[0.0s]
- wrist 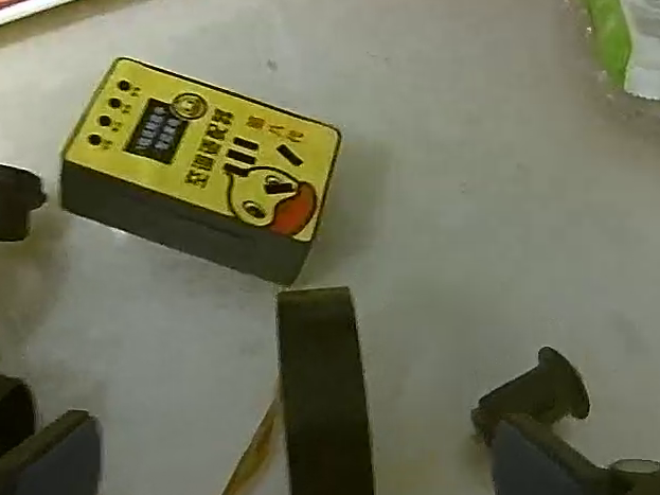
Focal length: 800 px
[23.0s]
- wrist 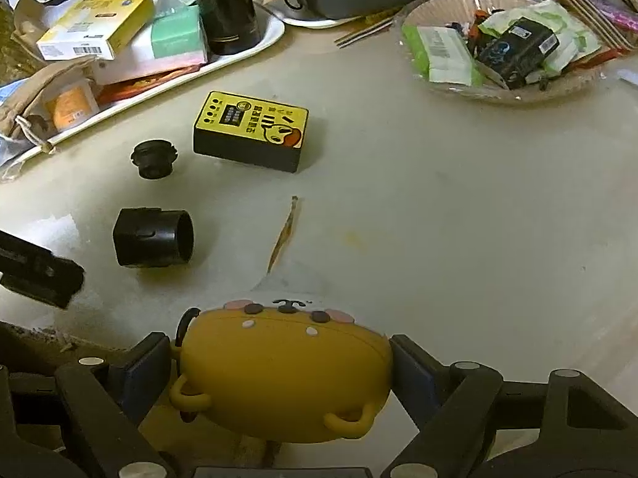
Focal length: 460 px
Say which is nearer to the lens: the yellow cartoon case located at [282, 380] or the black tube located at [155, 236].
yellow cartoon case
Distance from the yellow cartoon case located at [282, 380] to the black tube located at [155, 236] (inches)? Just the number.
8.5
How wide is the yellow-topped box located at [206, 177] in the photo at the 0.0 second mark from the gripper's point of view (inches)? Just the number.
2.3
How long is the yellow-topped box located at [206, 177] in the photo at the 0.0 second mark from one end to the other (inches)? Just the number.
3.4
